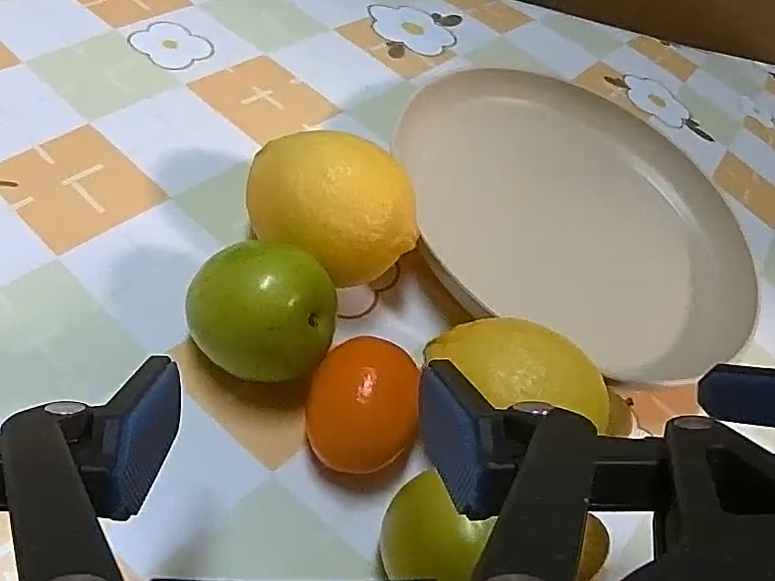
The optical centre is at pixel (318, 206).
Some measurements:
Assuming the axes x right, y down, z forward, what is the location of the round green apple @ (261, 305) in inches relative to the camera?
[-0.4, 1.2, 8.7]
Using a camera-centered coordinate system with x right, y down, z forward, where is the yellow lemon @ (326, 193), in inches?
[0.4, -0.1, 9.8]
